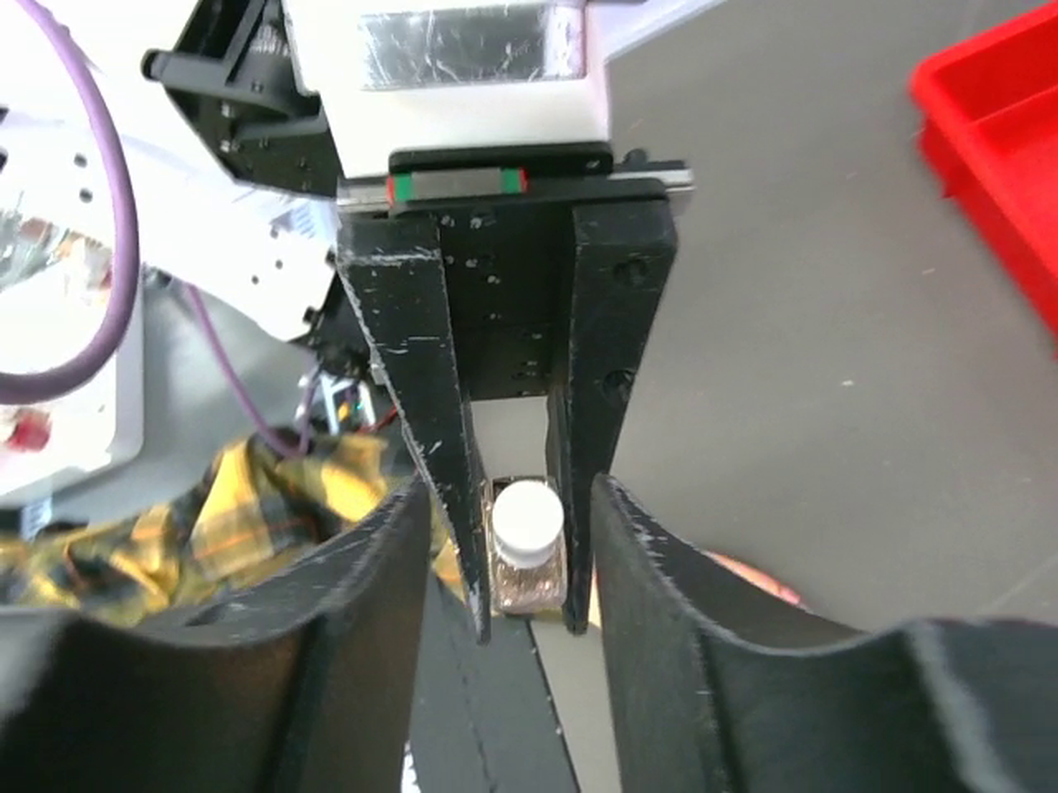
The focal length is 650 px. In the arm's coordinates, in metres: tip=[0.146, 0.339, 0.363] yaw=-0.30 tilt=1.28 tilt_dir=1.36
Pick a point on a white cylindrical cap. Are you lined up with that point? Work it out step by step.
White cylindrical cap: pixel (526, 511)
Where the gripper would land, going straight down: (512, 489)
Offset right in the image ≈ 0.005 m
Offset up in the image ≈ -0.007 m
Image right, in the arm's axes = (cos(yaw), sin(yaw)) = (cos(-0.30), sin(-0.30)) = (0.955, -0.296)
Image up, in the arm's axes = (-sin(yaw), cos(yaw)) = (0.296, 0.955)
Move = offset right × image right + offset up × image up = 0.005 × (0.955, -0.296) + (-0.007) × (0.296, 0.955) = (0.003, -0.008) m
Goal = tip + move = (0.146, 0.339) + (0.003, -0.008) = (0.149, 0.331) m
Length of the move = √(0.003² + (-0.008)²) = 0.009 m
Lined up (within 0.02 m)? 0.009 < 0.02, so yes
